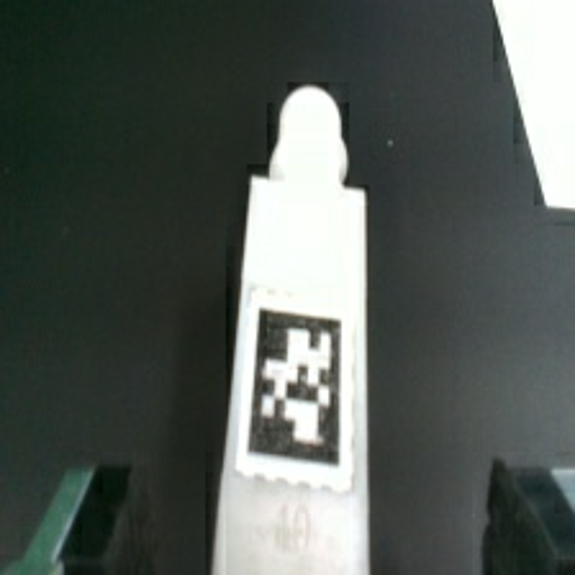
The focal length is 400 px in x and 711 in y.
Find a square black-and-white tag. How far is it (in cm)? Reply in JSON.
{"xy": [296, 378], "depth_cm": 9.2}
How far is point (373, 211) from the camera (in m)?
0.142
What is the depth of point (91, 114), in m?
0.155
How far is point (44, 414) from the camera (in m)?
0.120
